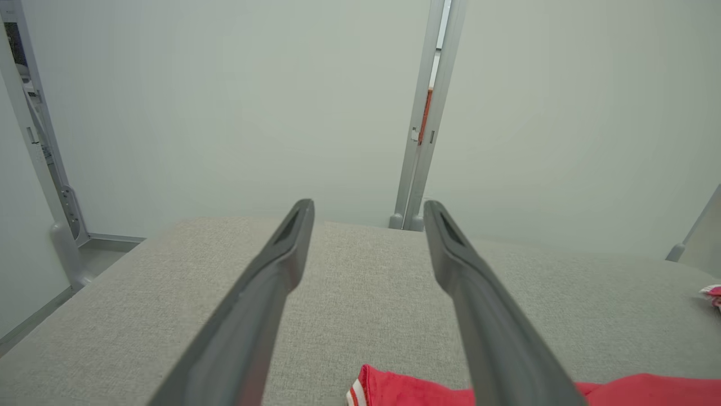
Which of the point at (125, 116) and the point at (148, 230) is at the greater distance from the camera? point at (148, 230)
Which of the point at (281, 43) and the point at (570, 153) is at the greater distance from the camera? point at (570, 153)
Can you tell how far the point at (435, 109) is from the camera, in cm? 72.5
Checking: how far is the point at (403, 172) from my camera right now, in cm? 79.9
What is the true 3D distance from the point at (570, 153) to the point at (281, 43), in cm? 83.0
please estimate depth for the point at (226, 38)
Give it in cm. 65.4
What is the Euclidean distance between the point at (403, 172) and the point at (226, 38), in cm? 56.6
